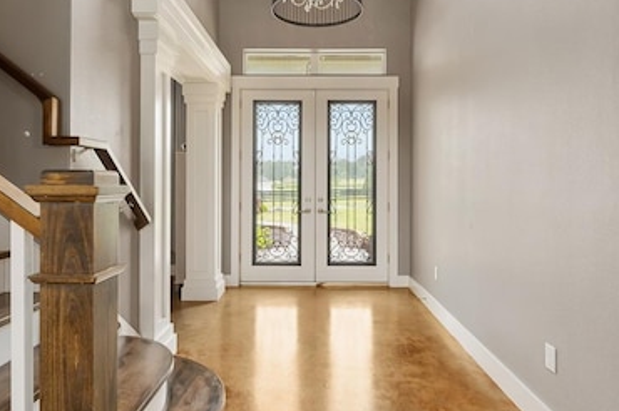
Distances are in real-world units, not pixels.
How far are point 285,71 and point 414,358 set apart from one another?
12.6 ft

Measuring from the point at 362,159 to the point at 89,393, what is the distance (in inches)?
207

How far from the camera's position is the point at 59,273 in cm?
109

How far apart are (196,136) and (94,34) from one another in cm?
277

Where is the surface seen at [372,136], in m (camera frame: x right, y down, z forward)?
(0.75, -0.83, 6.17)

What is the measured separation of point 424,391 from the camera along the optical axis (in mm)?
3163

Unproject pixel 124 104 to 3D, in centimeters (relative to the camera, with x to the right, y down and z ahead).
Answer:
(-115, -63, 323)

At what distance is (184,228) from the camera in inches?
229

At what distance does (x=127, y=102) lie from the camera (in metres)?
3.28

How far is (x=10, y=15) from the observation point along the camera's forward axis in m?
2.46

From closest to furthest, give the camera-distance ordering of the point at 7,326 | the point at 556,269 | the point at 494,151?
1. the point at 7,326
2. the point at 556,269
3. the point at 494,151

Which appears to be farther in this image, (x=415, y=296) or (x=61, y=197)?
(x=415, y=296)

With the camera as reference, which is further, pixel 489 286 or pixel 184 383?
pixel 489 286

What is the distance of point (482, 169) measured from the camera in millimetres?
3542

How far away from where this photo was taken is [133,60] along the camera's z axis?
10.8ft

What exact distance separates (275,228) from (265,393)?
318 cm

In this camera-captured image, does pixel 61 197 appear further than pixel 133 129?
No

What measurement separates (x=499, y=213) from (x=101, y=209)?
2.66 m

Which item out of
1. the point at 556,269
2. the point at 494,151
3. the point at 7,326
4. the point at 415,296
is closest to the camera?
the point at 7,326

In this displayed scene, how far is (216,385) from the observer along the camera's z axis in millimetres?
2730

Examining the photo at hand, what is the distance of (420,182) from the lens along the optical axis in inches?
219

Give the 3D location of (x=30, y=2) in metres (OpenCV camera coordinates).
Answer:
(-1.33, -0.97, 2.45)

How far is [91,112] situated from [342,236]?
12.7 feet
